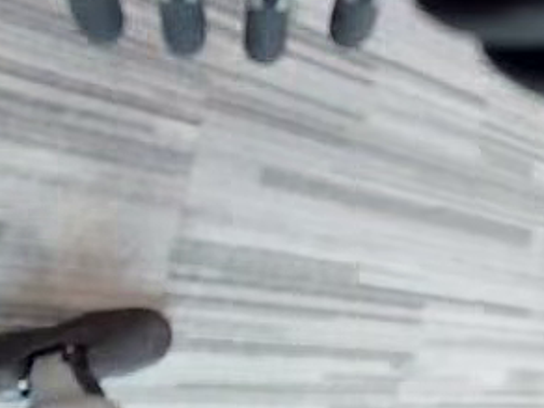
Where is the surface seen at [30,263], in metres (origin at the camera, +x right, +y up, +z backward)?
(-0.242, -0.058, -0.568)

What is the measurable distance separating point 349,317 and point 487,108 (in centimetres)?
44.1

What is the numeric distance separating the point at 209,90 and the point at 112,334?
0.285m

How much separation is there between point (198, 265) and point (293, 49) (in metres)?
0.295

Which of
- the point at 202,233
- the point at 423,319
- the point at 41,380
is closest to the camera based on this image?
the point at 41,380

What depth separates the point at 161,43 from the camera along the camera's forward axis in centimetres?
61.0

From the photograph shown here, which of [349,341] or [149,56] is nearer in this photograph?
[149,56]

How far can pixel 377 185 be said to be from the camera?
32.29 inches

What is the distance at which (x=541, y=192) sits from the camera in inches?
42.36

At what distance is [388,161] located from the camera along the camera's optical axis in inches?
32.68

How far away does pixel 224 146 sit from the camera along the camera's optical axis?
66.9 centimetres

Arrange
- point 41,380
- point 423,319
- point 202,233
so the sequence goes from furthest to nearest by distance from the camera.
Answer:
1. point 423,319
2. point 202,233
3. point 41,380

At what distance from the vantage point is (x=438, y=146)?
35.24 inches

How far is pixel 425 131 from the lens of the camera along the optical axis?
2.869 feet

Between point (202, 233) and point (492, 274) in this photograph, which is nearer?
point (202, 233)

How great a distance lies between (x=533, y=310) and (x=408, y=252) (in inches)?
14.28

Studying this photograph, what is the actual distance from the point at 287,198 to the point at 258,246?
0.074m

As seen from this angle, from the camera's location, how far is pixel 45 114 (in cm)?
55.5

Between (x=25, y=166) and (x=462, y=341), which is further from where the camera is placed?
(x=462, y=341)

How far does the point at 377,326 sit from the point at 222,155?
357 millimetres

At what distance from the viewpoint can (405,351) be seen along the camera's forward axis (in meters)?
0.881

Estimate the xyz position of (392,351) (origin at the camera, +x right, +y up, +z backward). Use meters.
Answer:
(0.175, -0.211, -0.864)

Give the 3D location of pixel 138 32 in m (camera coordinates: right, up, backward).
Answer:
(-0.146, 0.188, -0.596)
